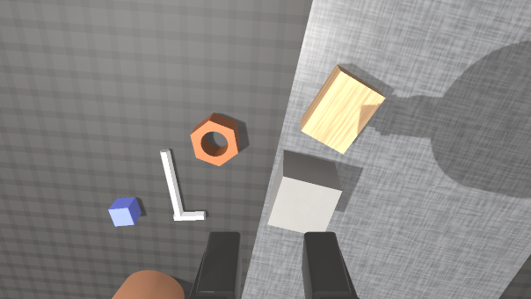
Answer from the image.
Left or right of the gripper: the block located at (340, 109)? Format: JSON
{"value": "right"}
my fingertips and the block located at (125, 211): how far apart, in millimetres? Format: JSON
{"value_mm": 207}
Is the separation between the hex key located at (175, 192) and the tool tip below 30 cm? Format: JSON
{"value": true}
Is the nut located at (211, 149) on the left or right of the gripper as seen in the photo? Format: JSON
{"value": "left"}
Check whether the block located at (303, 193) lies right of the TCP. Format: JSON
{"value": true}
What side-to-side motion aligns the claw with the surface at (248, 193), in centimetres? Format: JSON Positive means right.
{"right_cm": -1.7}
